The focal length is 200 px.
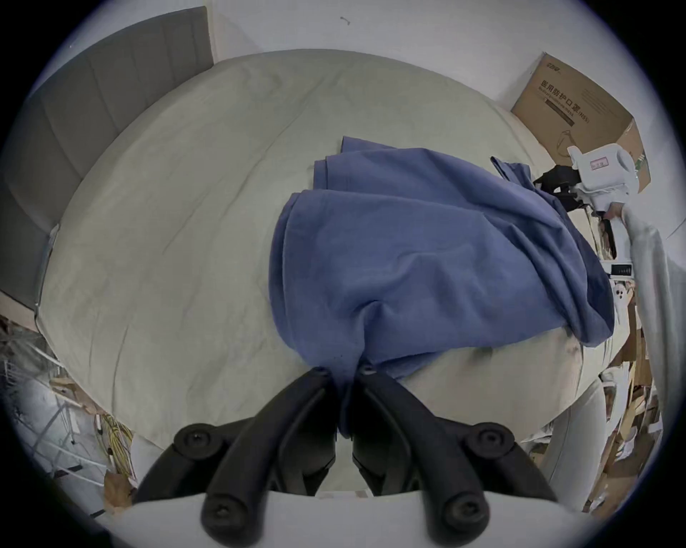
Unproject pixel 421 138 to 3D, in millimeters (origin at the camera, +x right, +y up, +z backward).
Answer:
(100, 175, -210)

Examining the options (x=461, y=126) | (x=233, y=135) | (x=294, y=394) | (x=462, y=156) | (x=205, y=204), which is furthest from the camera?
(x=461, y=126)

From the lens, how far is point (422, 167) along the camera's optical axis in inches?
6.57

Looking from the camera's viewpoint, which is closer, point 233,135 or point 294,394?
point 294,394

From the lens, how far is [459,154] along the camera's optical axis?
21.0 centimetres

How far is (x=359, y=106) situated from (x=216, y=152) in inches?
7.97

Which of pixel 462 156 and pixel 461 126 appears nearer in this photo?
pixel 462 156

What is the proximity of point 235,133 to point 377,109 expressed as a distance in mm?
198

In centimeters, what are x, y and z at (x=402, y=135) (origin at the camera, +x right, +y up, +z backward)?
(7.3, 17.3, -20.5)

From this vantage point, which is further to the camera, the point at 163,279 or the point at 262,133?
the point at 262,133

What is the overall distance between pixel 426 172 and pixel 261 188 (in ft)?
0.50

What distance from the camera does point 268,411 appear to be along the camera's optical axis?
2.38 inches

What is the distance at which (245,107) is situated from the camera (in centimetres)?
20.6

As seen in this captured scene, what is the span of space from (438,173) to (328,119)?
0.15m

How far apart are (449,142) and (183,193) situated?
328 mm

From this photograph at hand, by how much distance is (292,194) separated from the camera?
154 mm

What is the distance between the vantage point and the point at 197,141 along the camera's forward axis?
0.566ft

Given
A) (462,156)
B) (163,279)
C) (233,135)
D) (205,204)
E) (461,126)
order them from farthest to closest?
(461,126) → (462,156) → (233,135) → (205,204) → (163,279)

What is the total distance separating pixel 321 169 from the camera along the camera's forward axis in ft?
0.54

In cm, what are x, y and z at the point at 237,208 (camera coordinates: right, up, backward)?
(-8.9, 5.6, -15.0)

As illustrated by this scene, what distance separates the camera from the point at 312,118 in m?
0.20

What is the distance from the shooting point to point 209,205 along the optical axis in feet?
0.48

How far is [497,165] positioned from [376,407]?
0.35 meters
